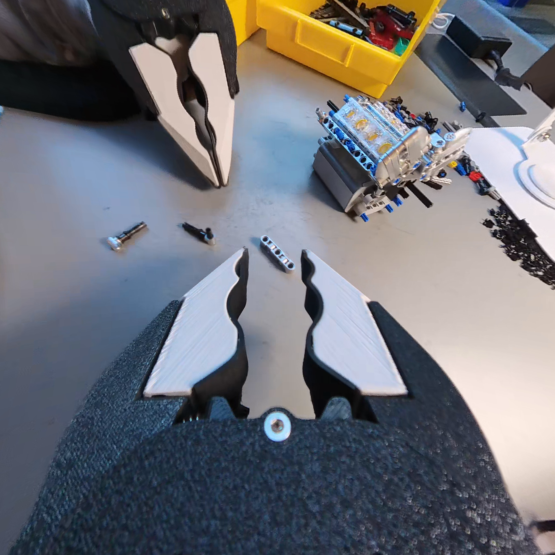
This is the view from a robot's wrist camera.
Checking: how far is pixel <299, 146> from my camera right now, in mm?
The depth is 266 mm.
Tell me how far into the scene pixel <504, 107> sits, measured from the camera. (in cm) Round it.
Its depth is about 37 cm.
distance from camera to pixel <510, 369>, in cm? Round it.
Its depth is about 19 cm.
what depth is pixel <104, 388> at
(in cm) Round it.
The depth is 6 cm.
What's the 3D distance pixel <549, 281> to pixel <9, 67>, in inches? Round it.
Straight line: 22 in.
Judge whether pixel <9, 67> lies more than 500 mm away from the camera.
no
